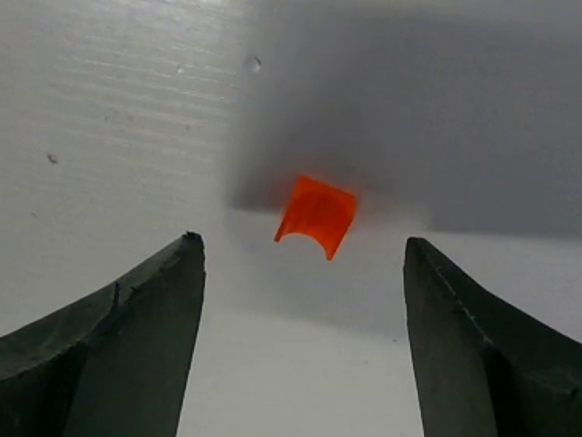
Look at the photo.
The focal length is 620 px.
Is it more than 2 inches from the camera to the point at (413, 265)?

yes

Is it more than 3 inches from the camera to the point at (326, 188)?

yes

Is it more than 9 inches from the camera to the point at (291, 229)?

no

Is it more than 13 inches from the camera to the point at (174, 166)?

no

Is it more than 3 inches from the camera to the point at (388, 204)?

yes

